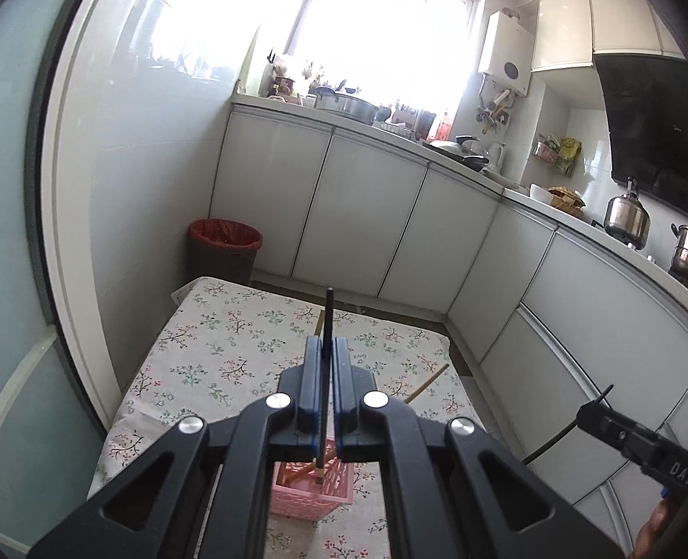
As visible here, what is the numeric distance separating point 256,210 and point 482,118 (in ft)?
4.82

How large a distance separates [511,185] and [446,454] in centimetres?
135.6

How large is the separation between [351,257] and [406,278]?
0.899ft

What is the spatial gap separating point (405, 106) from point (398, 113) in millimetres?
61

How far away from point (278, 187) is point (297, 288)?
44.1cm

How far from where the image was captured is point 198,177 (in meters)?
0.79

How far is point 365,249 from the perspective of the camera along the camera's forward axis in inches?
45.74

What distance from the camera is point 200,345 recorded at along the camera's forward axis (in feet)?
1.35

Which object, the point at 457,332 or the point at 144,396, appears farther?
the point at 457,332

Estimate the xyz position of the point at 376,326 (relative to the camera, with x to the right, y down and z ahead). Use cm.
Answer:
(7.6, 10.7, 63.6)

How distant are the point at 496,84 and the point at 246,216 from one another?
1.67 meters

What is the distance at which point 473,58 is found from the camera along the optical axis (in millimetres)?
1210

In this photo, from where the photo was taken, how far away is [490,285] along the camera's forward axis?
110.0 centimetres

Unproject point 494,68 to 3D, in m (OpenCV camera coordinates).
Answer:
(0.913, -1.222, 1.131)

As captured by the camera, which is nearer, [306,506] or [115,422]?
[306,506]

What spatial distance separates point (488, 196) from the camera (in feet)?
3.61

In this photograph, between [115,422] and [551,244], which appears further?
[551,244]

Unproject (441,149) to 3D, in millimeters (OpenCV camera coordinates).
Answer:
(450, -587, 1136)

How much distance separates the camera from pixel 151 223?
56.4 cm

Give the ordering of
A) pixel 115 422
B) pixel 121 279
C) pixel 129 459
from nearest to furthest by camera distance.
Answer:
pixel 129 459
pixel 115 422
pixel 121 279

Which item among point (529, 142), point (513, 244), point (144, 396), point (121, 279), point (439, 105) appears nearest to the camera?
point (144, 396)

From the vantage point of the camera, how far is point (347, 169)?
1.00 metres

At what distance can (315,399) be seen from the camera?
0.08m
